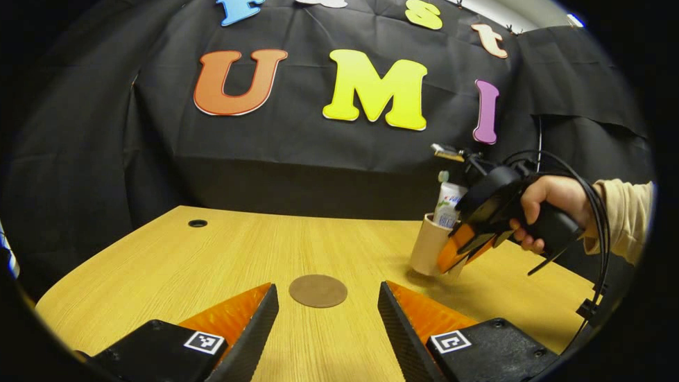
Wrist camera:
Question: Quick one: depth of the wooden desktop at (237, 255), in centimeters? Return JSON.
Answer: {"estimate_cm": 37}

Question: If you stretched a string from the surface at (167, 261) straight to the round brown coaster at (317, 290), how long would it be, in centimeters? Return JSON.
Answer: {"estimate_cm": 27}

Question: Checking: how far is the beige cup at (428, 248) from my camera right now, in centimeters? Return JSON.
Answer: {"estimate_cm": 33}

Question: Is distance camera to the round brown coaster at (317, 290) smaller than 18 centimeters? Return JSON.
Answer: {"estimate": false}

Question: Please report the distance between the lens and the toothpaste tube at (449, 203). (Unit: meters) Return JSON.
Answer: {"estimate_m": 0.31}

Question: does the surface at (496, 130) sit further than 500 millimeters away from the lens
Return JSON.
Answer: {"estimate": true}

